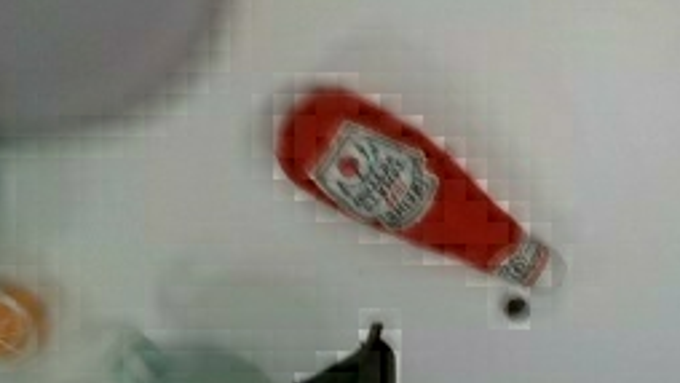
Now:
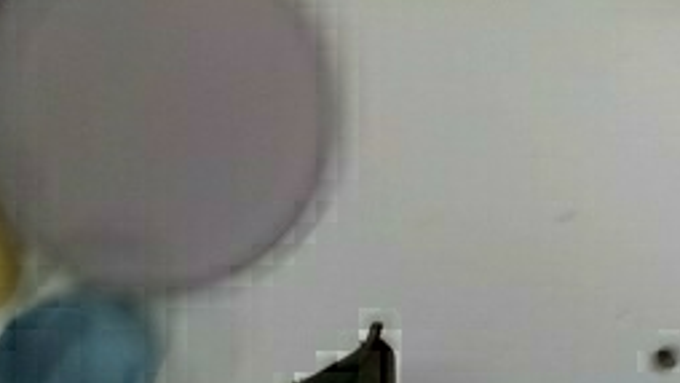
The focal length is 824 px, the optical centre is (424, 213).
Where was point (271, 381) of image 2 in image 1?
out of view
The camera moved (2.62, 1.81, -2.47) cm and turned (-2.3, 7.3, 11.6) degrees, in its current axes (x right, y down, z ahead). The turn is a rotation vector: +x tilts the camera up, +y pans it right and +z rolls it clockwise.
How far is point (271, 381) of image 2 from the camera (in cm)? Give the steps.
Same point in image 1: out of view, so can't triangulate
Estimated depth ≈ 58.2 cm
